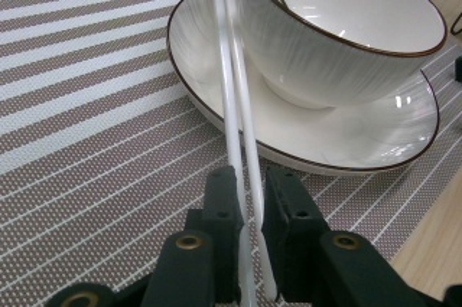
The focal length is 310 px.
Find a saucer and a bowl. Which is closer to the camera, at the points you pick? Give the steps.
Saucer: pixel (364, 139), depth ≈ 20.3 cm
Bowl: pixel (337, 49), depth ≈ 13.9 cm
Compare the depths: 13.9 < 20.3
Answer: bowl
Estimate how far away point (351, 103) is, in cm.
17.0
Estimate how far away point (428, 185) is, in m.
0.206
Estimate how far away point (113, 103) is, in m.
0.184
